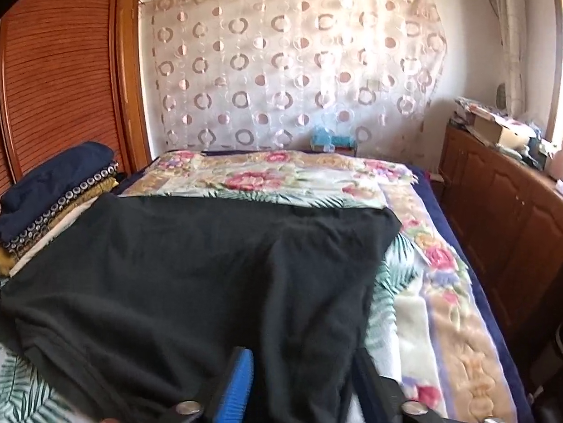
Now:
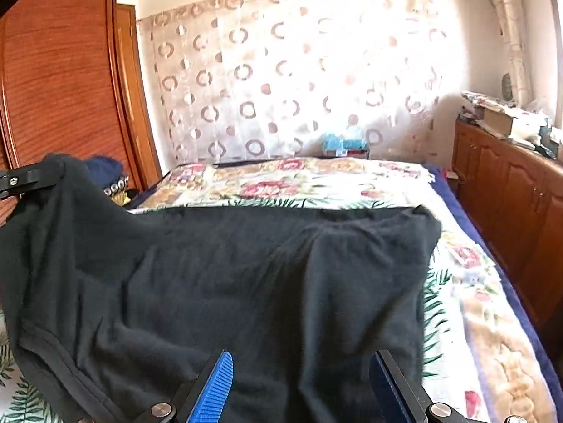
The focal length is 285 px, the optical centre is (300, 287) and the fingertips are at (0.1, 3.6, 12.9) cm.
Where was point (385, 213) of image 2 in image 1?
[349, 212]
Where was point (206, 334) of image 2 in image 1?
[177, 310]
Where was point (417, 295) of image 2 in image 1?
[366, 287]
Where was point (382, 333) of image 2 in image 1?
[327, 317]
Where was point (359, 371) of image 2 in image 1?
[303, 349]
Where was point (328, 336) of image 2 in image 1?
[282, 319]
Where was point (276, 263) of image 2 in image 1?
[243, 252]
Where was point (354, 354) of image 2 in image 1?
[301, 334]
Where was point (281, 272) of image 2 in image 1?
[247, 260]
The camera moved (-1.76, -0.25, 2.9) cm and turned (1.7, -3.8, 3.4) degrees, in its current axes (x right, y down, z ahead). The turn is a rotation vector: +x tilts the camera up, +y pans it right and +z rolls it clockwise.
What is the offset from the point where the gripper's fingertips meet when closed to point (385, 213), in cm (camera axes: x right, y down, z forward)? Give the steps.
Match in image 1: (349, 212)
Lens distortion: too large to triangulate
Estimated depth ~ 29.6 cm
Right of the camera ~ 9.4 cm
Down from the camera ~ -8.1 cm
Offset = (right, down, depth) - fingertips = (9.4, -8.1, 29.6) - (0.1, 3.6, 12.9) = (9.3, -11.7, 16.7) cm
Between the fingers? no
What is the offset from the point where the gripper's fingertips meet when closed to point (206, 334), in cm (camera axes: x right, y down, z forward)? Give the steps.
Match in image 1: (177, 310)
Lens distortion: too large to triangulate
Estimated depth ~ 20.0 cm
Right of the camera ~ -6.9 cm
Down from the camera ~ 3.5 cm
Offset = (right, down, depth) - fingertips = (-6.9, 3.5, 20.0) - (0.1, 3.6, 12.9) = (-7.0, -0.1, 7.1) cm
Between the fingers? no
